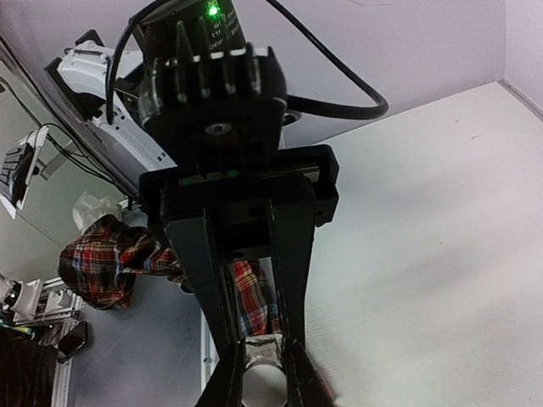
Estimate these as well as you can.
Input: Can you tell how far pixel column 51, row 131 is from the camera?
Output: 57 cm.
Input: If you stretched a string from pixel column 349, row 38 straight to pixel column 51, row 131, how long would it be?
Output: 71 cm.
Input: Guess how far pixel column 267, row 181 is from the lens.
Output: 13 cm.
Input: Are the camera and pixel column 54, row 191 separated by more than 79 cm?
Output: Yes.
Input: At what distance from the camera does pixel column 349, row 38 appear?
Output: 51 cm.
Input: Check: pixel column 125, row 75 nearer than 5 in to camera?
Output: No.
